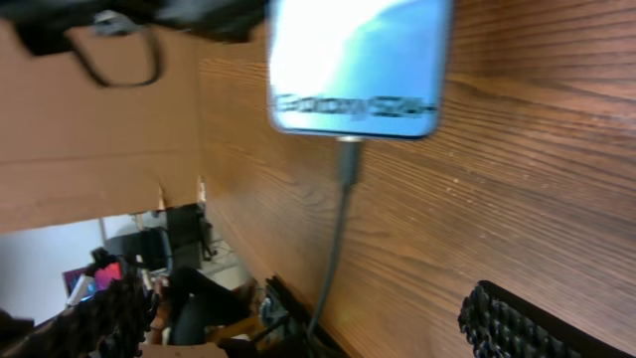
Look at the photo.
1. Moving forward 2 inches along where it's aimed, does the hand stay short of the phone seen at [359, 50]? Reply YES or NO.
YES
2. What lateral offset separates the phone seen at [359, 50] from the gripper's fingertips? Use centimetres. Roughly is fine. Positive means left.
-2
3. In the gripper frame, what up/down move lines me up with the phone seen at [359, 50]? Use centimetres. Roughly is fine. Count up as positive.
6
